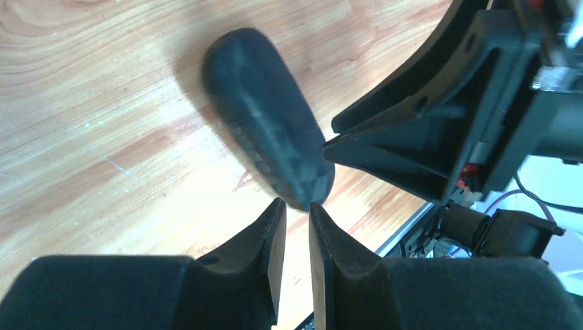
### what depth is the spot at (143, 212) at
Roughly 21.2 cm

### Along the viewing direction, how far away is the spot at (416, 140)?
Roughly 16.1 cm

### What's the 3D distance the spot at (412, 265) to the spot at (466, 104)?
Roughly 12.2 cm

### Checking: how far is the spot at (212, 113) from my camera right now?
Roughly 22.3 cm

### What distance separates the spot at (212, 113) from the spot at (158, 240)?
Roughly 10.4 cm

